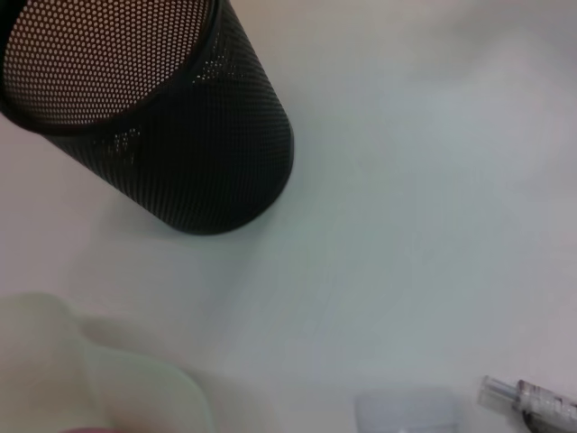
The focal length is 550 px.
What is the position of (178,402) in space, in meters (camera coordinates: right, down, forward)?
(-0.037, 0.066, 0.197)

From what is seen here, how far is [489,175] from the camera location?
227 mm

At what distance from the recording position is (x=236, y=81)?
184 millimetres

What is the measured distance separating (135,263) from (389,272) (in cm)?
11.7

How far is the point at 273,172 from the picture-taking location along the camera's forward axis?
0.233 m

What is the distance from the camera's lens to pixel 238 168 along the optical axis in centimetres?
20.9

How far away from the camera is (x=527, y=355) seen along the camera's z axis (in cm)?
20.1

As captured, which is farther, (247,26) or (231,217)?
(247,26)

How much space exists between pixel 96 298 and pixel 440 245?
0.156m

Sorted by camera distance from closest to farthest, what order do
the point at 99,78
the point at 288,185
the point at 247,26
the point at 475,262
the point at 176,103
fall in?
the point at 176,103 < the point at 99,78 < the point at 475,262 < the point at 288,185 < the point at 247,26

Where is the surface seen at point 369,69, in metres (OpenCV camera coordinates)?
(0.041, -0.070, 0.259)

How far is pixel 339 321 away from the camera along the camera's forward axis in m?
0.223

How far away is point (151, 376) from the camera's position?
0.195 meters

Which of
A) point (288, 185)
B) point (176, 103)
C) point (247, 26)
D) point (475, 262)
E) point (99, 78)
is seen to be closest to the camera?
point (176, 103)

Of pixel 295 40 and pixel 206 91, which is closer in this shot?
pixel 206 91

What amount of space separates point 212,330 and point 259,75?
4.27 inches

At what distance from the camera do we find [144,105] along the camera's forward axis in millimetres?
156

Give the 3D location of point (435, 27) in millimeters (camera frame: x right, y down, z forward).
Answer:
(71, -89, 256)

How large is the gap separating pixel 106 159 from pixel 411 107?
0.449 feet

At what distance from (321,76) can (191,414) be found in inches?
6.39

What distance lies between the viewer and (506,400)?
0.198m
